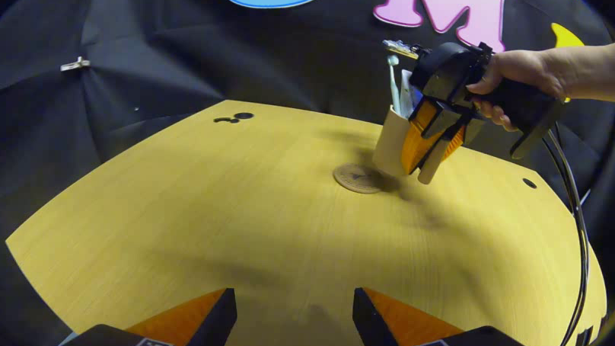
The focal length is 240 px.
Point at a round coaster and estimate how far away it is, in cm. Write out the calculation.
Position in the image: (357, 177)
Opposite edges: (333, 171), (379, 185)
Apparent size = sqrt((379 - 333)^2 + (185 - 171)^2) = 48 px
Physical size ≈ 8.2 cm
Distance from the camera = focal length * physical size / apparent size = 240 * 8.2 / 48 = 41.0 cm
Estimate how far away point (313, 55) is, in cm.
54.4
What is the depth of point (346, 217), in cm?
31.3
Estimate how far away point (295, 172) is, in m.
0.40
